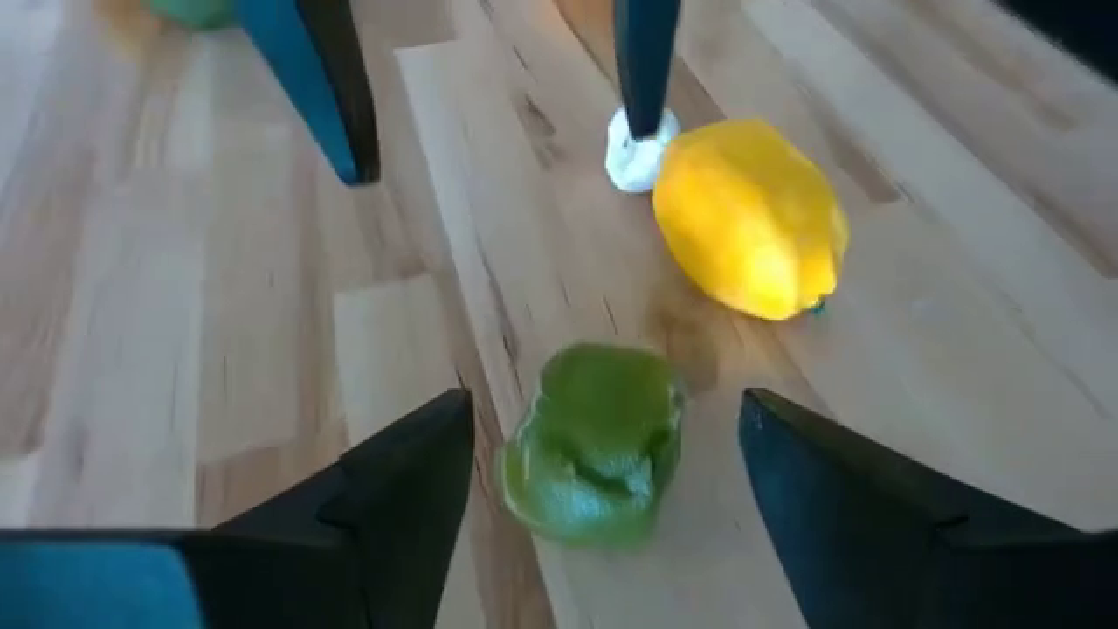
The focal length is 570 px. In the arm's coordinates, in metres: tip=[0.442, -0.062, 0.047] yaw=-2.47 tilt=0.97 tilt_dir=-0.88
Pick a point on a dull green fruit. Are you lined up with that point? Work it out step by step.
Dull green fruit: at (587, 460)
Spot straight below the gripper: (611, 453)
Error right in the picture ≈ -0.006 m
Error up in the picture ≈ -0.001 m
Picture right, in the arm's axes = (cos(yaw), sin(yaw)) = (cos(-2.47), sin(-2.47)) = (-0.783, -0.622)
Picture up, in the arm's axes = (-sin(yaw), cos(yaw)) = (0.622, -0.783)
Move = error right * picture right + error up * picture up = -0.006 * (-0.783, -0.622) + (-0.001) * (0.622, -0.783) = (0.004, 0.005) m
Goal = tip + move = (0.442, -0.062) + (0.004, 0.005) = (0.446, -0.057) m
Distance to move = sqrt(0.004^2 + 0.005^2) = 0.006 m
Lined up (within 0.02 m)? 0.006 < 0.02, so yes
